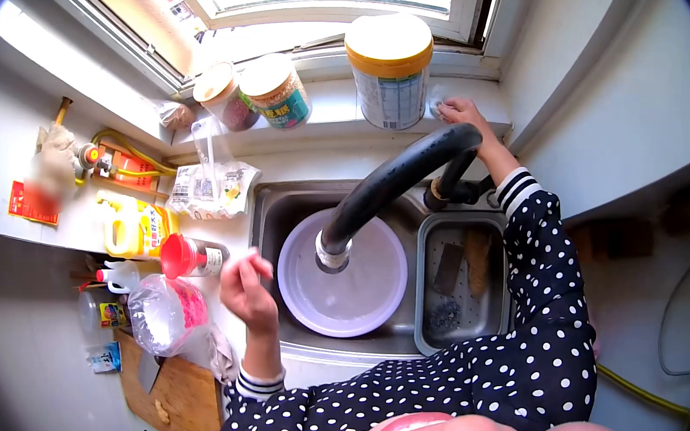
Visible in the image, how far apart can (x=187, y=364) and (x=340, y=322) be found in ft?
1.447

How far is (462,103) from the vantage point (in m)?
0.414

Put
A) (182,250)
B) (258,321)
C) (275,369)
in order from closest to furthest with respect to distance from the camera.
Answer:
(258,321), (275,369), (182,250)

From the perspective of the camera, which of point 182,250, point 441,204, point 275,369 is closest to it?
point 275,369

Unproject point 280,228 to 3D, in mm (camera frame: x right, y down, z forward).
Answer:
(-164, 32, 658)

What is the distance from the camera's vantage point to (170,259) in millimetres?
428

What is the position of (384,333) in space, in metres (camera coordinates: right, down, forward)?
(0.111, 0.333, 0.684)

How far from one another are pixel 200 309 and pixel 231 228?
0.213 meters

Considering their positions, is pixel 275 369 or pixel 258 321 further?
pixel 275 369

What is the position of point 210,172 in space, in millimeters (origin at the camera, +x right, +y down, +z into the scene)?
(-302, -97, 529)

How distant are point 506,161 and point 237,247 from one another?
1.908 ft

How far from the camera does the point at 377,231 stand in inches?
26.95

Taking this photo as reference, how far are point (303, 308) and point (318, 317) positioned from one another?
0.050 metres

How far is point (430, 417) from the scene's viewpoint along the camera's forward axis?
0.275 ft

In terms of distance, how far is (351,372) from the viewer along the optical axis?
0.487 meters

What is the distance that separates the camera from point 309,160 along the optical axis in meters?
0.630

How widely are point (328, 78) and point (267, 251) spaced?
0.444m

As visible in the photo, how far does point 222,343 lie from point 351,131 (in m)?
0.570

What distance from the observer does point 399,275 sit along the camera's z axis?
0.639 meters

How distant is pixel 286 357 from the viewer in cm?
53.0

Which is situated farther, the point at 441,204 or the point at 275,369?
the point at 441,204

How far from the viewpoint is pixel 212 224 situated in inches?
24.28
